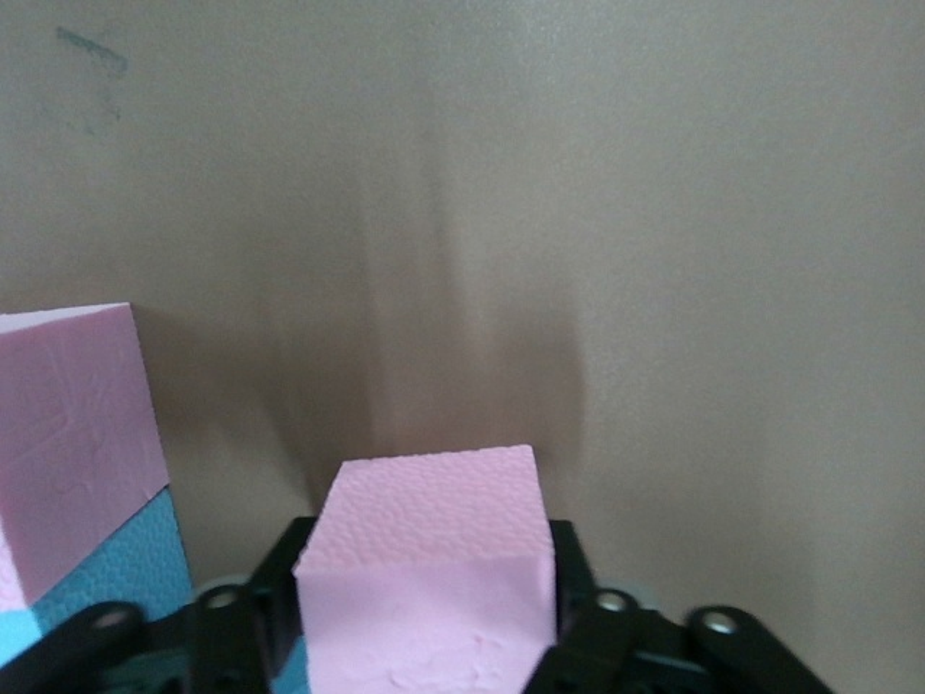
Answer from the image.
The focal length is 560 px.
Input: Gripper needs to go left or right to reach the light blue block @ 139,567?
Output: Left for the light blue block @ 139,567.
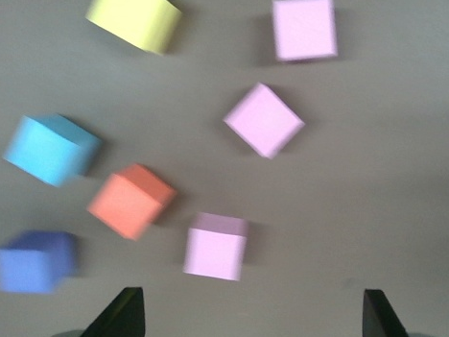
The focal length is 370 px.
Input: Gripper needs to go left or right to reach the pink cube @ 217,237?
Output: Left for the pink cube @ 217,237.
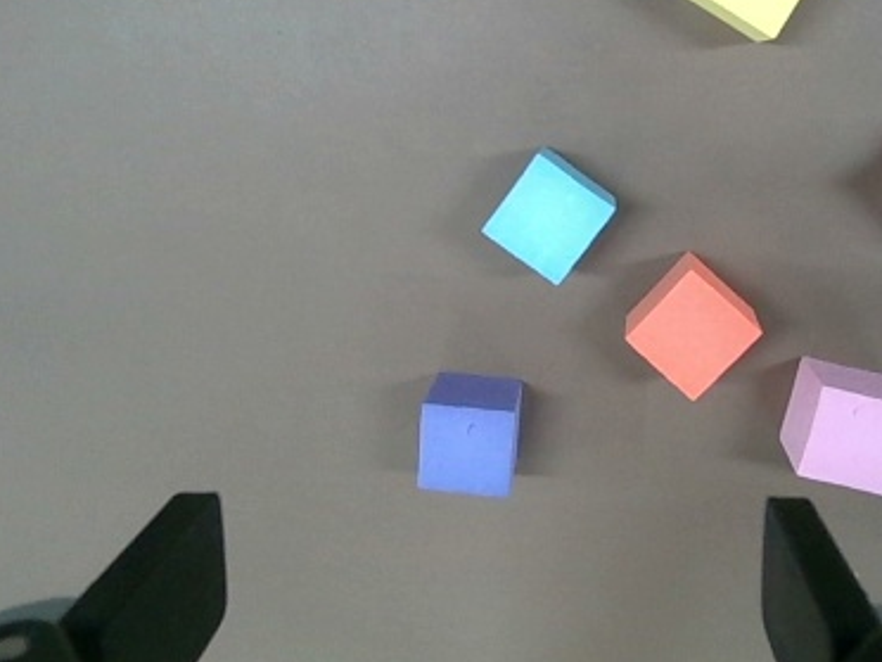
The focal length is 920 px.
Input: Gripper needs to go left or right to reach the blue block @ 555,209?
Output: Right for the blue block @ 555,209.
